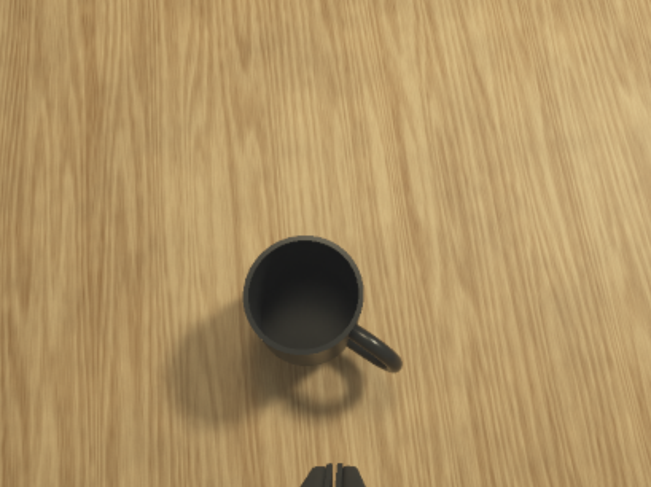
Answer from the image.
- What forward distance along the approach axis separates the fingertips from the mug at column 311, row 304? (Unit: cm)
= 29.5
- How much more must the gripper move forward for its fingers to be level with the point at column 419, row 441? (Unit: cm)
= 26.1
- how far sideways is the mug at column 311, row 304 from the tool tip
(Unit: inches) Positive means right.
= -1.3
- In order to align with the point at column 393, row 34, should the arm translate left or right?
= right
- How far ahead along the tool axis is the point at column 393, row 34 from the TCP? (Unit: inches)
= 15.8
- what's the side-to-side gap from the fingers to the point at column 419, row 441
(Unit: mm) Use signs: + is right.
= +38
